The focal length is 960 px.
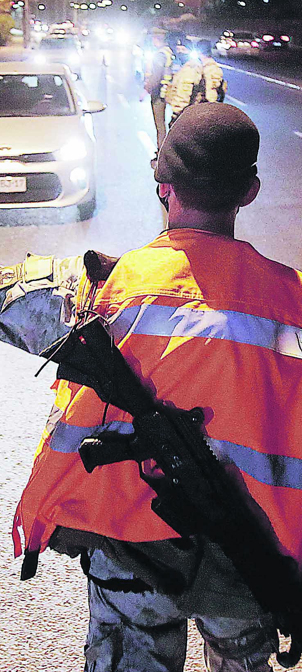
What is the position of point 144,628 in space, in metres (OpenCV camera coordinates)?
(-0.01, 0.62, 2.03)

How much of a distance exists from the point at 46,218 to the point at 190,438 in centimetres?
877

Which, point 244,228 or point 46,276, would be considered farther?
point 244,228

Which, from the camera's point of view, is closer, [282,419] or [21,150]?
[282,419]

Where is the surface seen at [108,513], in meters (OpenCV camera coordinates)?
(-0.09, 0.35, 1.90)

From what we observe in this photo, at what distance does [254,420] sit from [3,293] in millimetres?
680

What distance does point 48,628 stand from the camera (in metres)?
3.45

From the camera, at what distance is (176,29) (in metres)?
12.8

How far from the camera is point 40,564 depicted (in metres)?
3.94

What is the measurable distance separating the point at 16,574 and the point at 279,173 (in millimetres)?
11039

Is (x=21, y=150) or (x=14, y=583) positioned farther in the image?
(x=21, y=150)

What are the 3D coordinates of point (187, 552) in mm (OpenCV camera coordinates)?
(75, 443, 1967)

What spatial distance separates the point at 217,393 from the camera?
5.91 ft

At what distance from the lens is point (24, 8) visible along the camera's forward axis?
214 ft

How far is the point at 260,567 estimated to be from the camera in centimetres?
187

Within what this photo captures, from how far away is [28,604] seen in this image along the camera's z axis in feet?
11.8

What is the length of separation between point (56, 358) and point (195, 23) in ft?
46.9

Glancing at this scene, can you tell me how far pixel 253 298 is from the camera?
1.88 m

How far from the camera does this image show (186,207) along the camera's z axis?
2.01 m

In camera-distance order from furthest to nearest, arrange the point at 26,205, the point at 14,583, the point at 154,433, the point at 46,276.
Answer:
the point at 26,205, the point at 14,583, the point at 46,276, the point at 154,433

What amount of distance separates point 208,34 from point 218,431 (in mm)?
73375

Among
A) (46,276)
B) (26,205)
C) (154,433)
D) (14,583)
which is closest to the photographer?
(154,433)

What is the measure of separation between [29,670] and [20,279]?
165 centimetres
